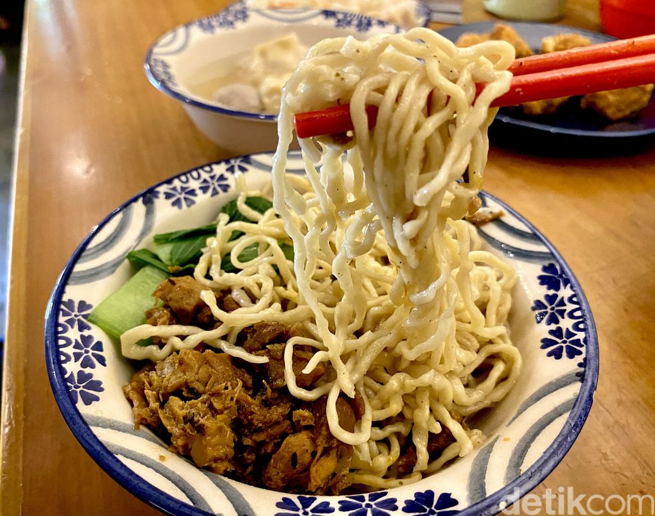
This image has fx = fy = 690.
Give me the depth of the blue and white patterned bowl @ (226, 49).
17.7 in
